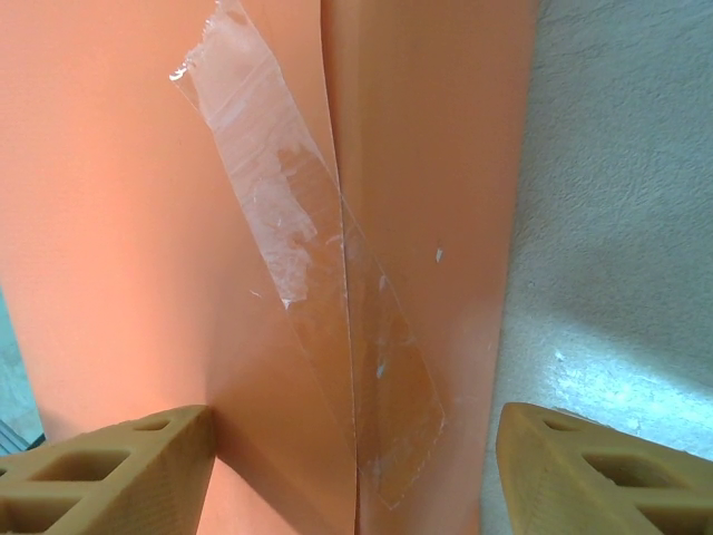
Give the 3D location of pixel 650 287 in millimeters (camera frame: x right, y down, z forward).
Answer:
(67, 5, 99)

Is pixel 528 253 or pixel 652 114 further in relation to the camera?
pixel 528 253

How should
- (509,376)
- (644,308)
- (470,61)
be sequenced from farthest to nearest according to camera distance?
(509,376)
(644,308)
(470,61)

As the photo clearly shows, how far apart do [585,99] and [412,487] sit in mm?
93

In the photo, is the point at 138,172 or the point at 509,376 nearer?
the point at 138,172

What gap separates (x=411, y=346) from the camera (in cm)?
8.1

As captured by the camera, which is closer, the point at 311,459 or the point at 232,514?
the point at 311,459

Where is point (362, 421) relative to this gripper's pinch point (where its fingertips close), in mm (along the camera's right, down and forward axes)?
(1, -6, -15)

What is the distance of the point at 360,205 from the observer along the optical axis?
67 mm

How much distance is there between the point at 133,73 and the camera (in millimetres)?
78

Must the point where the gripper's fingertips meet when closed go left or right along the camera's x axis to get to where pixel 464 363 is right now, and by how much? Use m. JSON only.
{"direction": "right", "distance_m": 0.025}

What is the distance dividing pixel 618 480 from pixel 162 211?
0.095m

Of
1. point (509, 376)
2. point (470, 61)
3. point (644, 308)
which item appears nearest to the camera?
point (470, 61)

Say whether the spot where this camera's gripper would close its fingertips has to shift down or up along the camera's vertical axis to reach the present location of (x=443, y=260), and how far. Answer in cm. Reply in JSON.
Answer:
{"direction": "up", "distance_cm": 3.5}

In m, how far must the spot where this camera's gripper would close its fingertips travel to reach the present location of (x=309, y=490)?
0.016

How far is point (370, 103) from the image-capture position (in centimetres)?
6.3

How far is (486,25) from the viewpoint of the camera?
0.262 ft

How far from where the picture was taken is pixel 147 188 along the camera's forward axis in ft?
0.281

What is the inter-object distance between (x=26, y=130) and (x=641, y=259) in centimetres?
14.5

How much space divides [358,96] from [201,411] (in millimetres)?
67

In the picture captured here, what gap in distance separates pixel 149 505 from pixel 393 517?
0.049 meters

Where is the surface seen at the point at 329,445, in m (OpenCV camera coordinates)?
(-0.005, 0.034, 0.081)

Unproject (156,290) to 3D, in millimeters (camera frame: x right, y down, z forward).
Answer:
(-42, 5, 94)

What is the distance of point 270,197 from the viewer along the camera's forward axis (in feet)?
0.234

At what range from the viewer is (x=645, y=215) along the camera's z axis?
0.095 m

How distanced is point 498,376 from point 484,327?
0.026m

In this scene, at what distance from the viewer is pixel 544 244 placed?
11.0cm
